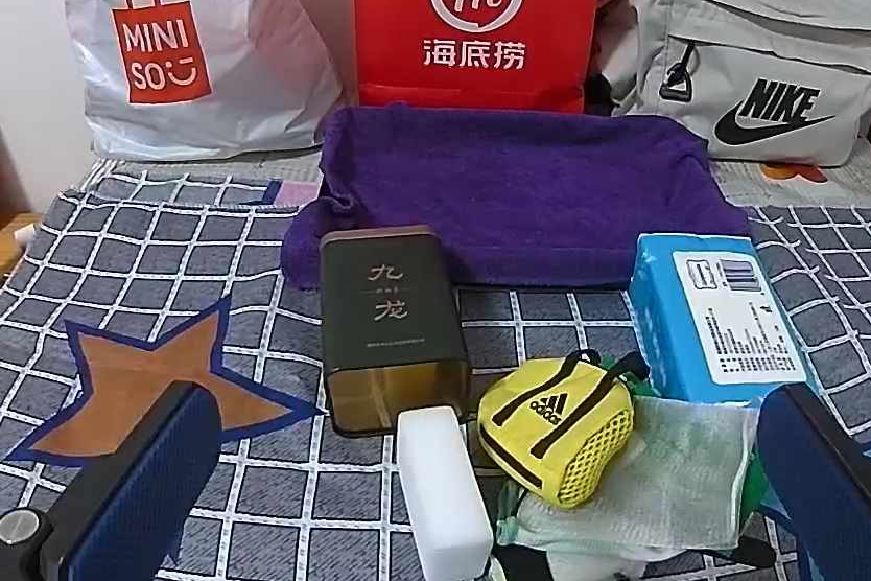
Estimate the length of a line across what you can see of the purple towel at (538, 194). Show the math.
Actual span ~ 34.0 cm
Edge pixels: (318, 196), (720, 194)
Span in pixels = sqrt((720 - 318)**2 + (196 - 194)**2) = 402 px
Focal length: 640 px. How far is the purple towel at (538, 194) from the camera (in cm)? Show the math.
Depth = focal length * actual span / span in pixels = 640 * 34.0 / 402 = 54.1 cm
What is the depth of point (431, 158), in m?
0.596
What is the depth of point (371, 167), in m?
0.569
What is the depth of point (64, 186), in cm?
75.1
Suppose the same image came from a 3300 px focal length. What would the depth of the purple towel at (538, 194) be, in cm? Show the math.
Depth = focal length * actual span / span in pixels = 3300 * 34.0 / 402 = 279.1 cm
